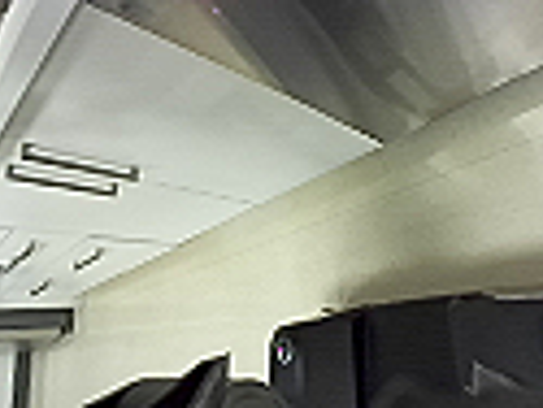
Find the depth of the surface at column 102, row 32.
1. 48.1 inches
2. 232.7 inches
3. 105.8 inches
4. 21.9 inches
4. 21.9 inches
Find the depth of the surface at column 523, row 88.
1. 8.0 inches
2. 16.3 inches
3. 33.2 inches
3. 33.2 inches
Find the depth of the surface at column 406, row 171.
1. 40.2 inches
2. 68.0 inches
1. 40.2 inches
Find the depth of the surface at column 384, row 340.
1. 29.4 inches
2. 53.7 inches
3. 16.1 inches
1. 29.4 inches
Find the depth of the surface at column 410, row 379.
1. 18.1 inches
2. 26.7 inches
2. 26.7 inches
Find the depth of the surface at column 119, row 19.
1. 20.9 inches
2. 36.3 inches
1. 20.9 inches
